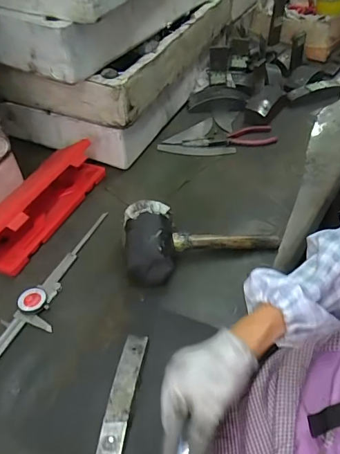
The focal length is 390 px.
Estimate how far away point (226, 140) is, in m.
0.801
